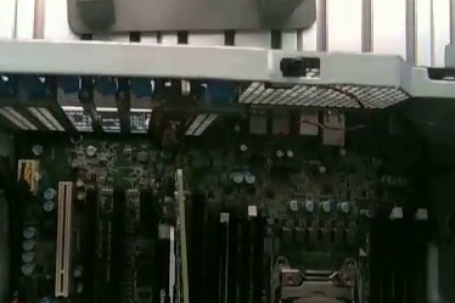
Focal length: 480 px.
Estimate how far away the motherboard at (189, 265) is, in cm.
37.8
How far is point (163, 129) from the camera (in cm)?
34.0
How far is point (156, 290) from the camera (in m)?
0.375
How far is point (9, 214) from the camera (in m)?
0.361
